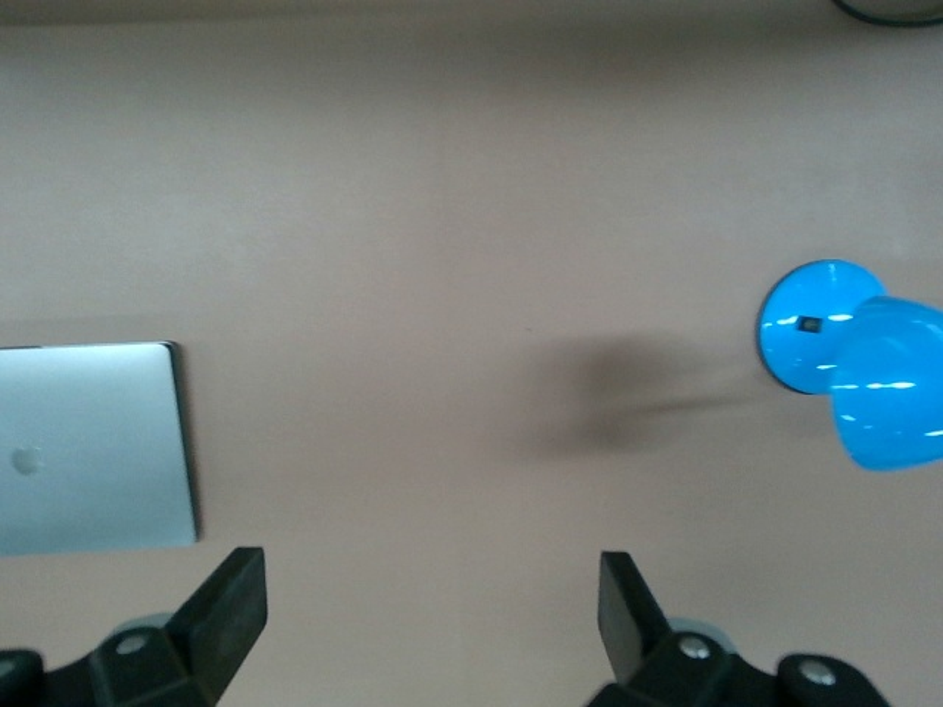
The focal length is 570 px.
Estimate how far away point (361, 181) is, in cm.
54.9
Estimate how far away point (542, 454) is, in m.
0.598
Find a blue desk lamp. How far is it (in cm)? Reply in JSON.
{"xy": [843, 339], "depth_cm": 36.6}
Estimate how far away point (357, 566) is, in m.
0.605
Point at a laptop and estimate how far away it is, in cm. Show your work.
Pixel: (93, 445)
Edges: (89, 344), (98, 550)
Apparent size = sqrt((98 - 89)**2 + (550 - 344)**2) = 206 px
Real size ~ 21.3 cm
Depth = focal length * real size / apparent size = 570 * 21.3 / 206 = 58.9 cm
